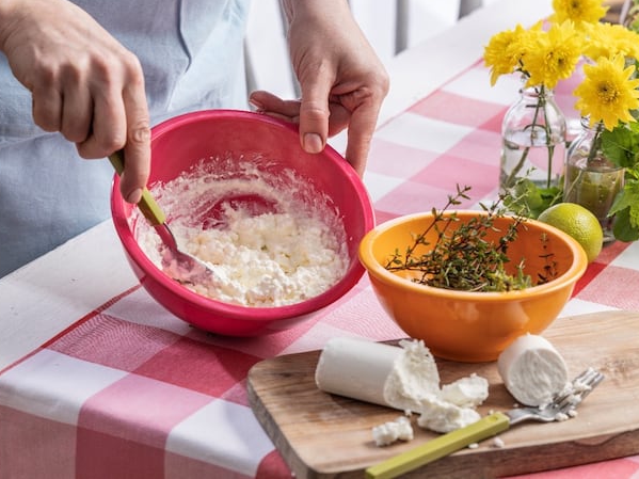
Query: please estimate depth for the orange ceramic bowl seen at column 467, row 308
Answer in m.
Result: 1.36
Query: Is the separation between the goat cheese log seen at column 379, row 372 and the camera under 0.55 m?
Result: No
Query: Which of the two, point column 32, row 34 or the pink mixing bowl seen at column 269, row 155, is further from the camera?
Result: pink mixing bowl seen at column 269, row 155
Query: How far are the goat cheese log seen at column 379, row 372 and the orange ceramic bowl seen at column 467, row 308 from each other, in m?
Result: 0.09
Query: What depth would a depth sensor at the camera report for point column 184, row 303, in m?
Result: 1.42
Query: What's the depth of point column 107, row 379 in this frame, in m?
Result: 1.40
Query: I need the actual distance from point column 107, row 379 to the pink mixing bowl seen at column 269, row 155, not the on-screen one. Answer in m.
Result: 0.31
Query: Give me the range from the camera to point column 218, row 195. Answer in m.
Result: 1.60
